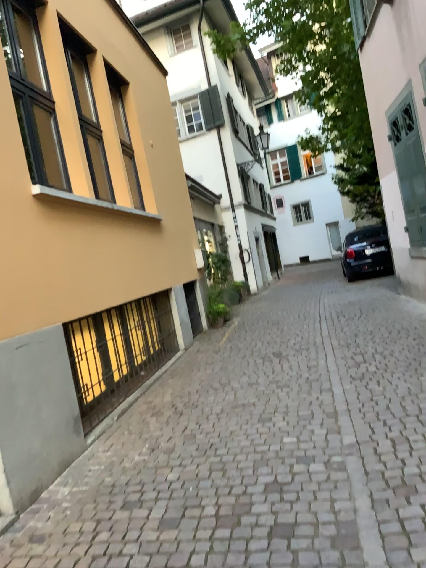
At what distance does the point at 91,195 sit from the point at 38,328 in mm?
1805

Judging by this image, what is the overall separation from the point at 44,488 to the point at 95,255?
2155 millimetres

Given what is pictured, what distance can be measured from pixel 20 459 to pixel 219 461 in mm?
1225

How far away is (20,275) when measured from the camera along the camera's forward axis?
3264 mm

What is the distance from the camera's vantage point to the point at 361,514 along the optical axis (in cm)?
222

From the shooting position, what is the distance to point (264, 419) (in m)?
3.60

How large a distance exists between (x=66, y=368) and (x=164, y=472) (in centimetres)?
119

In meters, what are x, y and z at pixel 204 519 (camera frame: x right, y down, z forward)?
(-0.04, 1.21, 2.39)

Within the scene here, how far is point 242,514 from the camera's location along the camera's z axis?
238 centimetres

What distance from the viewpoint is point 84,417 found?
12.6 ft

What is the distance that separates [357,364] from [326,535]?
103 inches

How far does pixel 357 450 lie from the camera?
9.34ft

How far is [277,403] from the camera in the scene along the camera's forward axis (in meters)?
3.88

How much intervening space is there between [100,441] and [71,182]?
2.36 m

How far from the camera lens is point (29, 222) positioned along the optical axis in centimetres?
350

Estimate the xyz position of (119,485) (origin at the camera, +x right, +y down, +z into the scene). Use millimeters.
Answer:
(-563, 1272, 2914)

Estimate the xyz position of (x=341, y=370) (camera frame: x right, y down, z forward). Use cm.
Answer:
(121, 87, 446)

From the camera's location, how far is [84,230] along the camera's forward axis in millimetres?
4438

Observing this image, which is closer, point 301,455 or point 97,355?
point 301,455
